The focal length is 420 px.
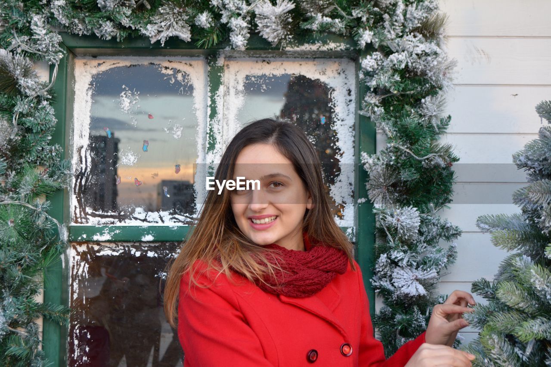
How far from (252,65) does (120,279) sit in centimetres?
124

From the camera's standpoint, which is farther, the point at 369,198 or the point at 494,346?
the point at 369,198

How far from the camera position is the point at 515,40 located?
2.03 metres

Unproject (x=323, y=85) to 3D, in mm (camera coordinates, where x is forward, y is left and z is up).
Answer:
(2090, -242, 490)

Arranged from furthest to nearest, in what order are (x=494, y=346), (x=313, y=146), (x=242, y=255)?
(x=313, y=146) > (x=242, y=255) > (x=494, y=346)

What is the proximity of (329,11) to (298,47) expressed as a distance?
8.3 inches

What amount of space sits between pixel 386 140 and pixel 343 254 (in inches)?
24.4

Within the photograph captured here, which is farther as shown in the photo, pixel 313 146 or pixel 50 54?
pixel 50 54

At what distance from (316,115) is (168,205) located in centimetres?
86

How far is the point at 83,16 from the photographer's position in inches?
74.5

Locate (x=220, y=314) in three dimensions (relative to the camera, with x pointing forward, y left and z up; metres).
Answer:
(1.22, 0.16, -0.38)

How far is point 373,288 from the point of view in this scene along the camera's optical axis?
1941 mm

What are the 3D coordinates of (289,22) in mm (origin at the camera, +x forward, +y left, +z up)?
(1912, -64, 735)

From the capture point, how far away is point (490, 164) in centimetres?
201

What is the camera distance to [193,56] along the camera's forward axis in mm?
2082

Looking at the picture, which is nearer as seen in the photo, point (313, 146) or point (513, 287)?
point (513, 287)

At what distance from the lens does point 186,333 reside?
131 cm

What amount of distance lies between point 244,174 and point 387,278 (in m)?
0.88

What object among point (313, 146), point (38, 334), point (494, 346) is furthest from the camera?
point (38, 334)

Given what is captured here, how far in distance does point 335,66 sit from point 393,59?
34cm

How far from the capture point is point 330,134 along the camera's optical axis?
2.09m

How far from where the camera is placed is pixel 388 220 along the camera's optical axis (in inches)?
72.9

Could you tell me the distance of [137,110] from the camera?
210 cm
